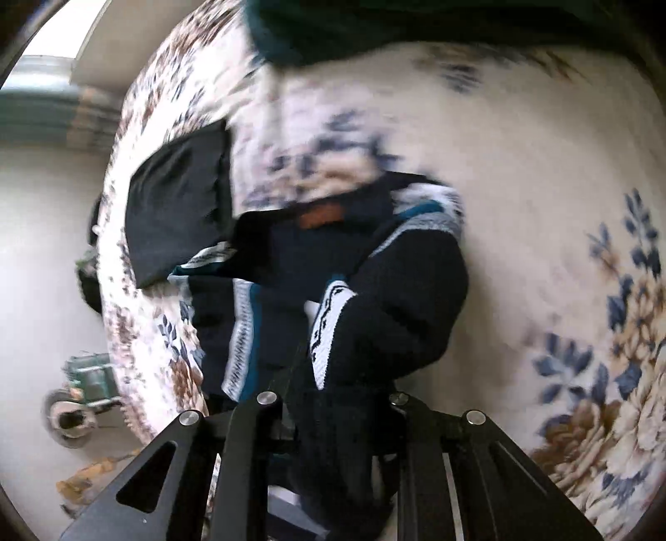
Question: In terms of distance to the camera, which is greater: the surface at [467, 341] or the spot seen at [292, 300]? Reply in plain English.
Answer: Of the surface at [467, 341] and the spot seen at [292, 300], the more distant from the viewpoint is the spot seen at [292, 300].

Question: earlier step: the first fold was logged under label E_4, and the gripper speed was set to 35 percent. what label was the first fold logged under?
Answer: the first fold was logged under label E_4.

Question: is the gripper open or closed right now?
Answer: the gripper is closed on part of the dark garment.

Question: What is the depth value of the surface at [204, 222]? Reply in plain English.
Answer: The depth of the surface at [204, 222] is 35.3 cm.

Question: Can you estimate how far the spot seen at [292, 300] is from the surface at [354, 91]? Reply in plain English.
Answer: The estimated distance from the spot seen at [292, 300] to the surface at [354, 91] is 26.8 cm.

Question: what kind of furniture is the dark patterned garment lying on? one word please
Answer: bed

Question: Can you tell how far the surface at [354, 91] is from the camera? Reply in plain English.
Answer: The surface at [354, 91] has a depth from the camera of 24.6 cm.

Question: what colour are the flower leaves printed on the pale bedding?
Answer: the printed leaves are a dark greyish blue.

